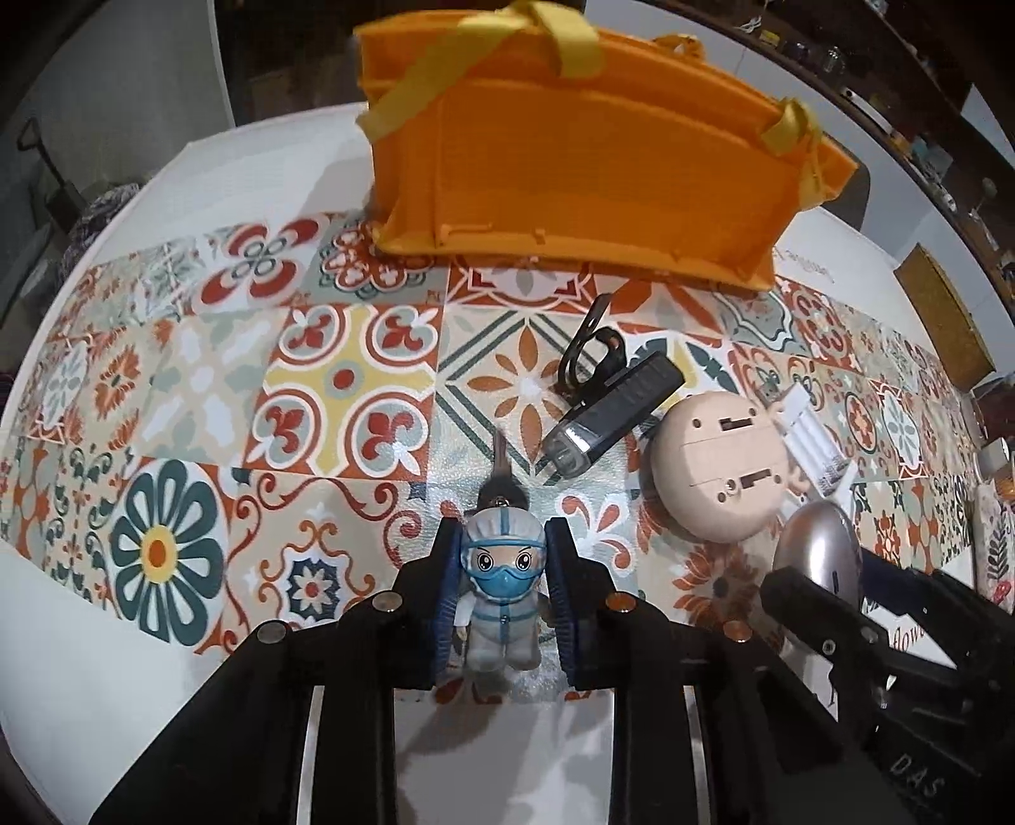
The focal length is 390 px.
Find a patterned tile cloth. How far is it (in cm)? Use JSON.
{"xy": [255, 416], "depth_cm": 16.7}
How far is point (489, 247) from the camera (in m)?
0.21
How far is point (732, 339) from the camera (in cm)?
22.4
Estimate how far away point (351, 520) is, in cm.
15.3
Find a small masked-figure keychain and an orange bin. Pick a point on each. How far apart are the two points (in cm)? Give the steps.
Small masked-figure keychain: pixel (505, 542), depth ≈ 10.5 cm
Orange bin: pixel (657, 162), depth ≈ 15.9 cm
Difference across the image ≈ 19.2 cm
Depth difference = 15.9 - 10.5 = 5.4 cm
Total distance = sqrt(difference across the image^2 + depth difference^2) = sqrt(19.2^2 + 5.4^2) = 19.9 cm
